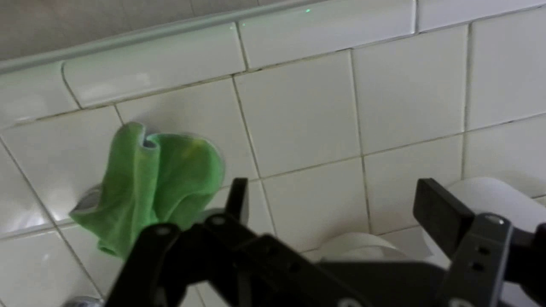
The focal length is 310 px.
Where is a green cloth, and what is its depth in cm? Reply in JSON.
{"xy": [146, 194], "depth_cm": 28.0}
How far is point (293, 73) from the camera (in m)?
0.29
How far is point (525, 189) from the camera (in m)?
0.38
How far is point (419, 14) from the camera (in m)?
0.28
